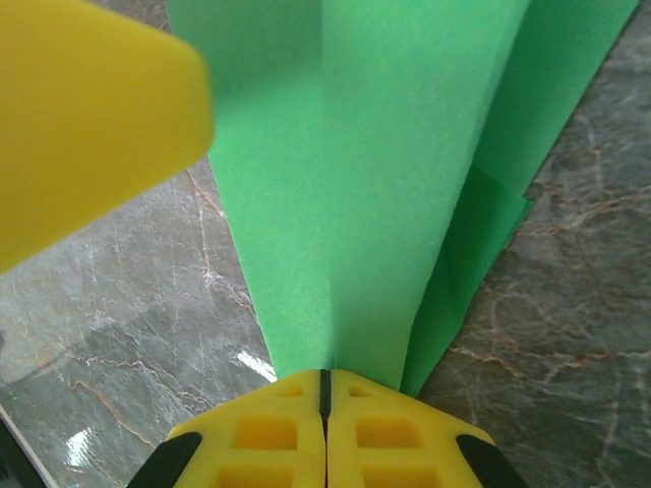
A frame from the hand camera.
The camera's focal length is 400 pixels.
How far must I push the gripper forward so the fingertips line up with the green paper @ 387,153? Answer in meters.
~0.005 meters

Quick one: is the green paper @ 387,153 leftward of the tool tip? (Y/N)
N

